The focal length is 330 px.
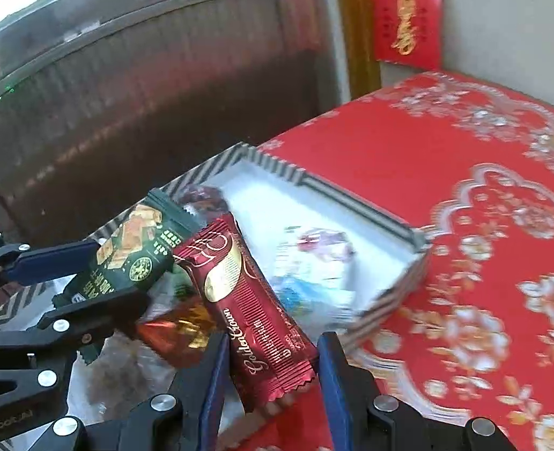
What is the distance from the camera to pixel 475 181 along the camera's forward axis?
11.38 inches

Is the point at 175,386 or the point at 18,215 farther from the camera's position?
the point at 18,215

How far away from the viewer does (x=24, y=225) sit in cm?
42.7

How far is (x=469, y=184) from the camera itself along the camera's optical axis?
28.6 centimetres

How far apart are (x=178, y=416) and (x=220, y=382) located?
0.021m

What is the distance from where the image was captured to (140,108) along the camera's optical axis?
491 millimetres

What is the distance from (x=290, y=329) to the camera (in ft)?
0.384

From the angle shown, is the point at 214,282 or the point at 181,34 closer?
the point at 214,282

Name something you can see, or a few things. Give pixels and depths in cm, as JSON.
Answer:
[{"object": "box", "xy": [405, 283], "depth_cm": 19.2}, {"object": "red flowered cloth", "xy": [545, 235], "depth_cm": 22.2}, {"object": "green packet", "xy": [137, 246], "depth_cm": 16.4}, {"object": "red packet", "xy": [244, 299], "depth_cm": 12.4}]

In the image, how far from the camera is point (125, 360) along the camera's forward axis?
17.4cm

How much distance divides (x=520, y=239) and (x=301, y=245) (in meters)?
0.189

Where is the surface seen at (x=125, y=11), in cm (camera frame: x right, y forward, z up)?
(-22.5, 38.8, 33.5)

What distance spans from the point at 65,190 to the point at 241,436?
482 mm

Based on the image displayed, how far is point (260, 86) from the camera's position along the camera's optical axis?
617 mm

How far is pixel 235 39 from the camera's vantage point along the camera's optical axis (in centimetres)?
53.5

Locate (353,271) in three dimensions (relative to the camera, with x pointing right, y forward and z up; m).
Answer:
(0.052, 0.219, -0.030)

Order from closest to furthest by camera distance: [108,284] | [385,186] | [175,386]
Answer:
1. [175,386]
2. [108,284]
3. [385,186]

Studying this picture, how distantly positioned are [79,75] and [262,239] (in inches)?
15.55
